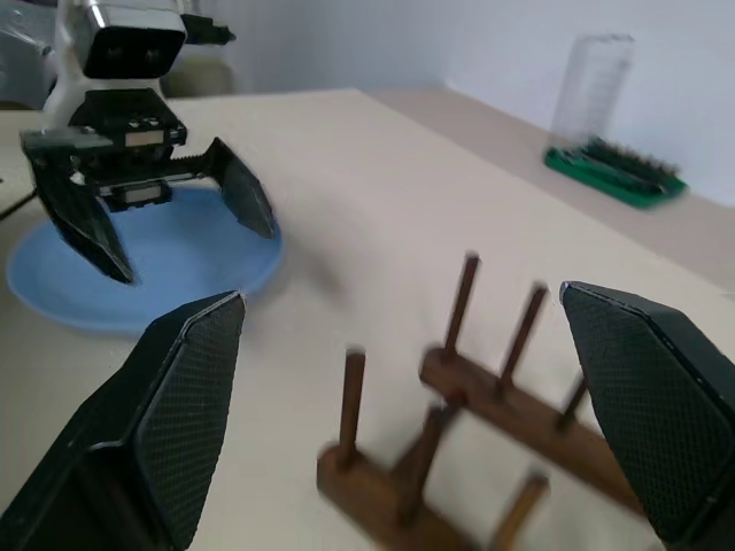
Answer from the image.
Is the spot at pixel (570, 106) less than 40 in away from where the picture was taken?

Yes

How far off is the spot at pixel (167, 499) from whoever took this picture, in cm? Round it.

About 6 cm

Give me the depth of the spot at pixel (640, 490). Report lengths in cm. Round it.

About 7 cm

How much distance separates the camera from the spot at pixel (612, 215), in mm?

About 506 mm

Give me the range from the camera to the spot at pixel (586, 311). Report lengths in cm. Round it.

About 9 cm

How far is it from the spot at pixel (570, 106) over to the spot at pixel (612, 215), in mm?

About 249 mm

